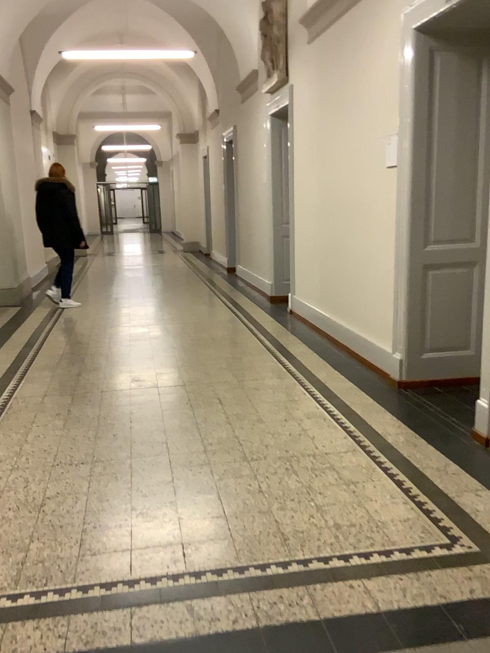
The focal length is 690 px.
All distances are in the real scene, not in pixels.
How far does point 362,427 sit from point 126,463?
1.39m

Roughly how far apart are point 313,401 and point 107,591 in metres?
2.41

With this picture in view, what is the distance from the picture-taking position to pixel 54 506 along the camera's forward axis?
3.08 meters

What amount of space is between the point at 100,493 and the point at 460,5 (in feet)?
10.7

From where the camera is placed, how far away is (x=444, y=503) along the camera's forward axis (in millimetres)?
3004

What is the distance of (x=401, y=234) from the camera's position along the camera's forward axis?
182 inches

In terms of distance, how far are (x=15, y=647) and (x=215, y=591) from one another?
2.18 feet

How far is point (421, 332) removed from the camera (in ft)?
15.7

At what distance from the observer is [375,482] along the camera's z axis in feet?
10.6

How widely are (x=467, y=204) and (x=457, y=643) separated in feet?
10.7

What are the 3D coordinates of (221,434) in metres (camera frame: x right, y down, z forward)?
(-0.13, 0.62, 3.98)

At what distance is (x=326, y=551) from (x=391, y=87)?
10.6 ft

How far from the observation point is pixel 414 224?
15.2ft

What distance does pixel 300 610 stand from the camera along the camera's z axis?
2.24 m

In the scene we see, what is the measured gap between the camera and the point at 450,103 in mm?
4541

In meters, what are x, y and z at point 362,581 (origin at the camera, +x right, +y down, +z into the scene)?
(0.41, 0.89, 2.40)

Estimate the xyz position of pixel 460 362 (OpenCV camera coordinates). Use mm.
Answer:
(1518, 251, 4863)

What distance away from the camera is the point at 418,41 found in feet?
14.5
